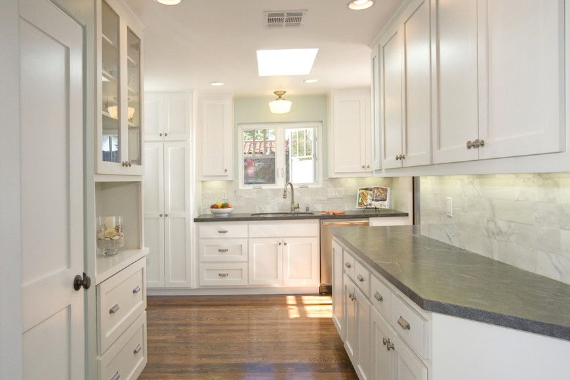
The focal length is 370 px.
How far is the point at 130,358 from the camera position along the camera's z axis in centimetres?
224

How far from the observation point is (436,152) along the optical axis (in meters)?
1.86

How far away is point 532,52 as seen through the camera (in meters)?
1.16

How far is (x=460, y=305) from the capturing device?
122 centimetres

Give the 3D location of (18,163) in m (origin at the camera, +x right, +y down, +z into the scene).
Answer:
(-0.73, -0.07, 1.00)

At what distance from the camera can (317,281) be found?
4.34 m

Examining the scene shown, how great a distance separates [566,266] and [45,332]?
1937 mm

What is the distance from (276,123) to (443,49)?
329 centimetres

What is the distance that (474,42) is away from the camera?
1.48m

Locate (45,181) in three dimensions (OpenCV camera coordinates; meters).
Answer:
(-0.88, -0.03, 1.34)

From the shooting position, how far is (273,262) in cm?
434

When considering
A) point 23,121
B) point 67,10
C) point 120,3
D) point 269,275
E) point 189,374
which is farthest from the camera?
point 269,275

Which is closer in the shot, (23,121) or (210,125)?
(23,121)

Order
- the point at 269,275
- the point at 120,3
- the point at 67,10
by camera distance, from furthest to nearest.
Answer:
the point at 269,275 → the point at 120,3 → the point at 67,10

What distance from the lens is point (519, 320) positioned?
1110mm

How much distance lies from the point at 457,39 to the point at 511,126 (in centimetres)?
57

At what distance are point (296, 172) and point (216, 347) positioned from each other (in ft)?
8.49

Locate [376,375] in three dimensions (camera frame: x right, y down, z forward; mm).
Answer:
(469, 948, 1903)

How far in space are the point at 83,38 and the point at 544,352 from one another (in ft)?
6.77

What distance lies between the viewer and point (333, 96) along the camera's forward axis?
4556mm

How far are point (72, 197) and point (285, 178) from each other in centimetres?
353

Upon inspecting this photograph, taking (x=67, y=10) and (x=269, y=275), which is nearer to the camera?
(x=67, y=10)

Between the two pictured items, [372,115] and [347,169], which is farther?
[347,169]
